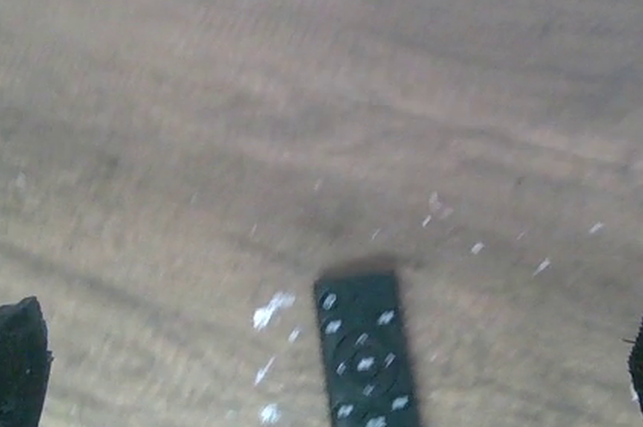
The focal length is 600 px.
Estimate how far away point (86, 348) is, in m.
0.288
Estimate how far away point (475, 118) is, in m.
0.319
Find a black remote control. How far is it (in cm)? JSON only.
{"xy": [376, 423], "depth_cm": 26.2}
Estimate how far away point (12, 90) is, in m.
0.337
